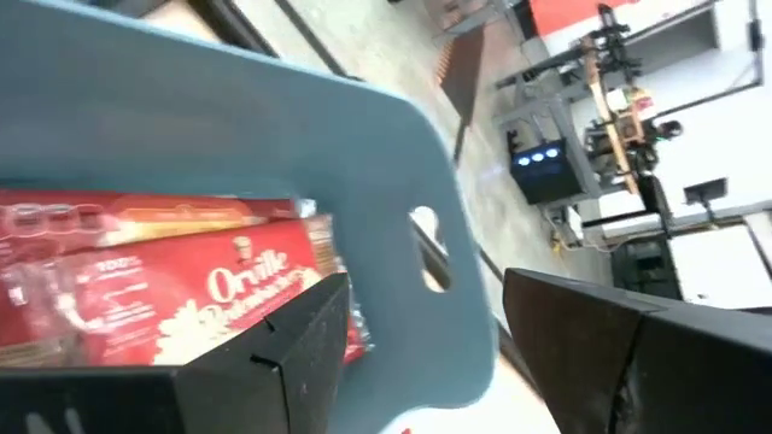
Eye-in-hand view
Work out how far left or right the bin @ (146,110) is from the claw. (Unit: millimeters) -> 109 mm to the left, more or less.
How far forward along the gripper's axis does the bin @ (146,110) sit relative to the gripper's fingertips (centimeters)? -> Roughly 6.7 cm.
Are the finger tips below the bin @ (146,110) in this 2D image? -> Yes.
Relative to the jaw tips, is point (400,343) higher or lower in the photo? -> In the photo, point (400,343) appears lower than the jaw tips.
